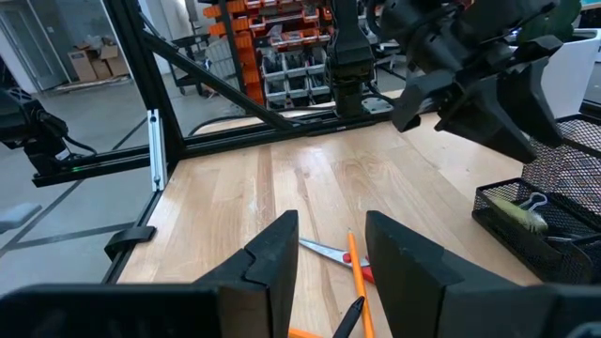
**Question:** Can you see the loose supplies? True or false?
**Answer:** true

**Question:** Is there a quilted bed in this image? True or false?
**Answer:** false

